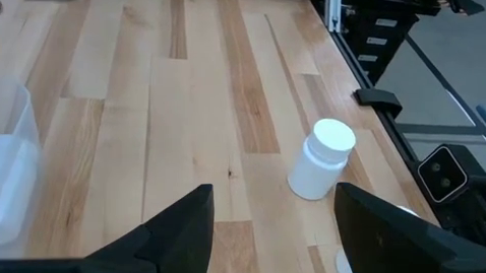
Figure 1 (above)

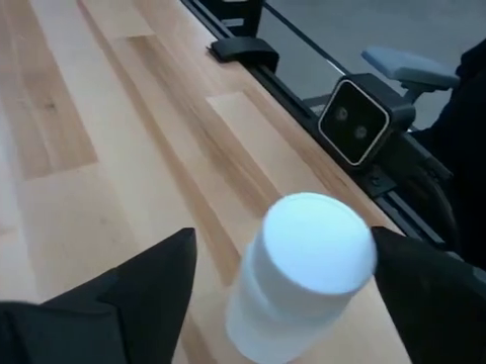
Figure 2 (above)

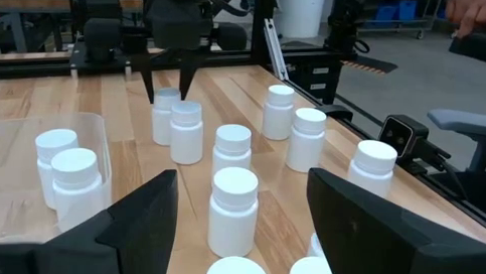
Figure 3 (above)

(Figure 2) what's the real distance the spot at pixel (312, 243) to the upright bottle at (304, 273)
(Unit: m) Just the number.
0.010
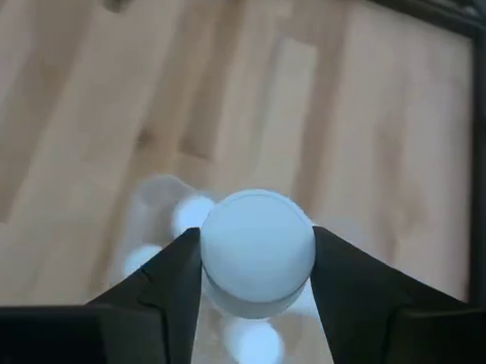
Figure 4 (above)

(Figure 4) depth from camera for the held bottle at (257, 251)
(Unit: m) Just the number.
0.095
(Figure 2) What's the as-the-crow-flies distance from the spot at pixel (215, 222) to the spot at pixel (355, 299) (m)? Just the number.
0.082
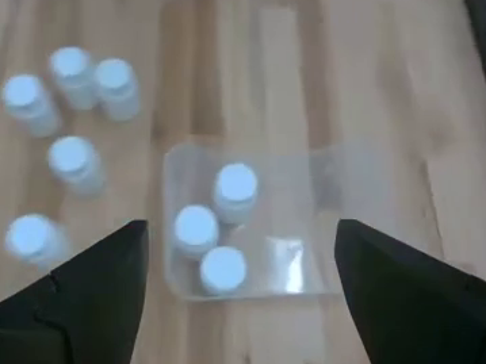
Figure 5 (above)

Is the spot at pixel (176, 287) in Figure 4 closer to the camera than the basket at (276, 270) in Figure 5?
Yes
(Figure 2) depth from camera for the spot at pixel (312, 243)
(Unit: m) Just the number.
0.096
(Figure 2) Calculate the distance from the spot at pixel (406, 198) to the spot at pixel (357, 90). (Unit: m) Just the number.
0.076
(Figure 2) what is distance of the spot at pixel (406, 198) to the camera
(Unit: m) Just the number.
0.205
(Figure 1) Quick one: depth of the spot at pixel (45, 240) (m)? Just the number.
0.238
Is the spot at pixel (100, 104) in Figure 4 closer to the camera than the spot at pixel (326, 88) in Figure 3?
Yes
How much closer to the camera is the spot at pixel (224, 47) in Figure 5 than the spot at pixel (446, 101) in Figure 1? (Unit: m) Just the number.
1.523
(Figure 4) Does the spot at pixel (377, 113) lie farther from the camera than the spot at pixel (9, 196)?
Yes
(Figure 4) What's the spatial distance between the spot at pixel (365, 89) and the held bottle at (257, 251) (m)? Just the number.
0.386
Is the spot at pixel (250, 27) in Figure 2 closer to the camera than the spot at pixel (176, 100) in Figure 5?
No
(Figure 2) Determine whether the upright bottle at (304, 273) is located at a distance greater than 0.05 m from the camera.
Yes
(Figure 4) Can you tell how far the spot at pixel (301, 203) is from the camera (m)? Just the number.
0.365
